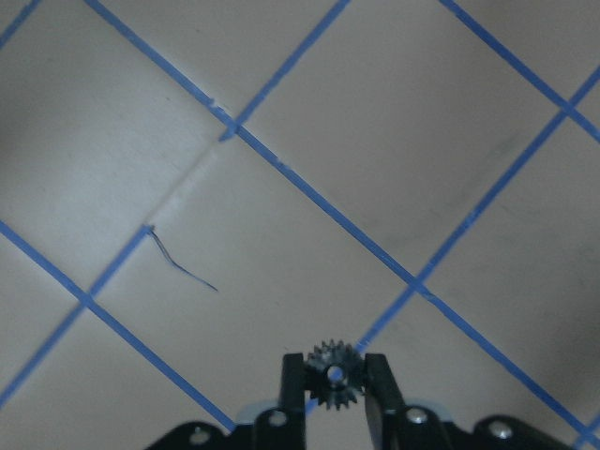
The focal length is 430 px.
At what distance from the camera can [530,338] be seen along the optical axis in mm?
451

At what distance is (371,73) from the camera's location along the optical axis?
0.446m

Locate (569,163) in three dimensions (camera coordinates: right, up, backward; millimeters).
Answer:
(273, 61, -446)

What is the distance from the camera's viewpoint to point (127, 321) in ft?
1.494

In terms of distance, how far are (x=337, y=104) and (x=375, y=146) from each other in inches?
2.29

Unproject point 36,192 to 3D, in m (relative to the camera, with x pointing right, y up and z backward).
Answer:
(-0.283, 0.031, -0.453)

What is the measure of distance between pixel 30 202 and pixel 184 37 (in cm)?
23.6

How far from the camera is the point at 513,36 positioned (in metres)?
0.443

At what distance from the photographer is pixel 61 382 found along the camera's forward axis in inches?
18.03

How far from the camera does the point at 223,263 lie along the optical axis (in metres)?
0.453

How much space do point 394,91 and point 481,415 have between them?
1.151ft

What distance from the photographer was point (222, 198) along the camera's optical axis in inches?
17.76

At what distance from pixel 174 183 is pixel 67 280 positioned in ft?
0.504

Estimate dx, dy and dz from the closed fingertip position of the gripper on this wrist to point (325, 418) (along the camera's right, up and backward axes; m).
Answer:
(0.011, -0.147, -0.296)

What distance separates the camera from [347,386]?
144 millimetres

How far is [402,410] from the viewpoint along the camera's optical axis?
11.7cm

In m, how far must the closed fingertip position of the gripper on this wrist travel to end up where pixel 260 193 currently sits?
0.310

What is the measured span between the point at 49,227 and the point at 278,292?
0.251 m

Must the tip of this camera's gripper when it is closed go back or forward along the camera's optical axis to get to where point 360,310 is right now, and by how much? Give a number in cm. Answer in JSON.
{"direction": "forward", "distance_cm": 29.3}

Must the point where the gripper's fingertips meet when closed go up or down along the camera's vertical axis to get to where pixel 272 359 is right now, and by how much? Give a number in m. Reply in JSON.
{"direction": "down", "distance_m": 0.084}

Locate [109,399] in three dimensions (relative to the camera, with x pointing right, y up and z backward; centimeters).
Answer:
(-20.8, -18.8, -45.8)

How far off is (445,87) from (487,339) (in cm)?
26.5
